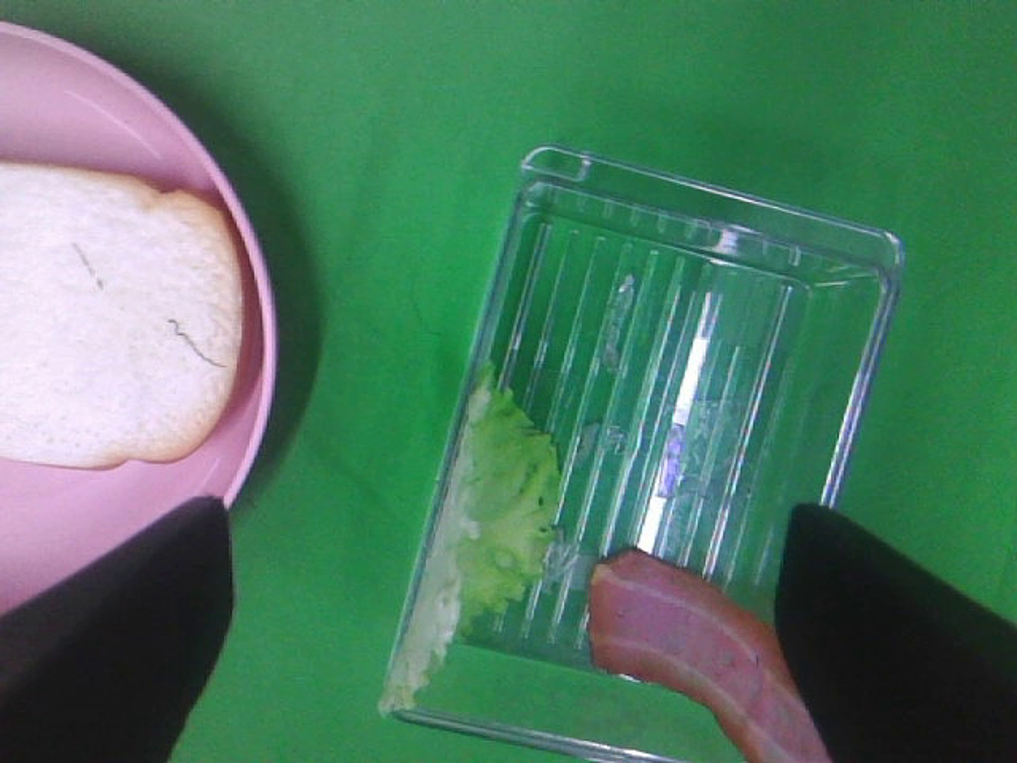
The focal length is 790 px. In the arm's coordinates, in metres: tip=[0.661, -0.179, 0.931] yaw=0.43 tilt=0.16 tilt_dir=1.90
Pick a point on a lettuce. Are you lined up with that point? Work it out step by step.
Lettuce: pixel (493, 539)
Going straight down, the gripper lands at: (489, 334)
Gap right in the picture ≈ 0.002 m
Gap up in the picture ≈ -0.077 m
Picture right, in the arm's axes = (cos(yaw), sin(yaw)) = (cos(0.43), sin(0.43)) = (0.909, 0.417)
Picture up, in the arm's axes = (-sin(yaw), cos(yaw)) = (-0.417, 0.909)
Move = gap right · picture right + gap up · picture up = 0.002 · (0.909, 0.417) + (-0.077) · (-0.417, 0.909) = (0.034, -0.069) m
New position = tip + move = (0.661, -0.179) + (0.034, -0.069) = (0.695, -0.248) m
Distance to move = √(0.034² + (-0.069)²) = 0.077 m
Lined up (within 0.02 m)? 0.077 ≥ 0.02, so no
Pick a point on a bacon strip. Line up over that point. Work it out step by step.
Bacon strip: pixel (665, 628)
Going straight down, the gripper lands at: (489, 334)
Gap right in the picture ≈ 0.071 m
Gap up in the picture ≈ -0.115 m
Picture right, in the arm's axes = (cos(yaw), sin(yaw)) = (cos(0.43), sin(0.43)) = (0.909, 0.417)
Picture up, in the arm's axes = (-sin(yaw), cos(yaw)) = (-0.417, 0.909)
Move = gap right · picture right + gap up · picture up = 0.071 · (0.909, 0.417) + (-0.115) · (-0.417, 0.909) = (0.112, -0.075) m
New position = tip + move = (0.661, -0.179) + (0.112, -0.075) = (0.773, -0.254) m
Distance to move = √(0.112² + (-0.075)²) = 0.135 m
Already lined up (within 0.02 m)? 0.135 ≥ 0.02, so no
